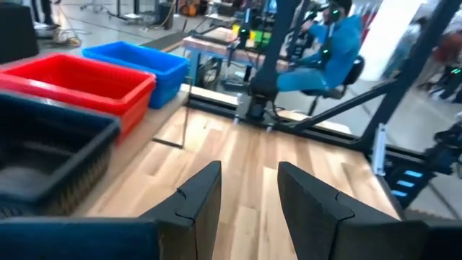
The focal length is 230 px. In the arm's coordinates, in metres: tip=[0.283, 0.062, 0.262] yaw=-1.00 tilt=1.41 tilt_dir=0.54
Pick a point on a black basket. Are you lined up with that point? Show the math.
Black basket: pixel (50, 156)
Where the gripper would land if lowered vertically: below the picture
Gap right in the picture: about -0.194 m
Gap up in the picture: about 0.124 m
Picture right, in the arm's axes = (cos(yaw), sin(yaw)) = (cos(-1.00), sin(-1.00)) = (0.540, -0.841)
Picture up, in the arm's axes = (-sin(yaw), cos(yaw)) = (0.841, 0.540)
Move = gap right * picture right + gap up * picture up = -0.194 * (0.540, -0.841) + 0.124 * (0.841, 0.540) = (0.000, 0.230) m
Goal = tip + move = (0.283, 0.062) + (0.000, 0.230) = (0.283, 0.292) m
Distance to move = sqrt(0.000^2 + 0.230^2) = 0.230 m
Lined up (within 0.02 m)? 0.230 >= 0.02, so no
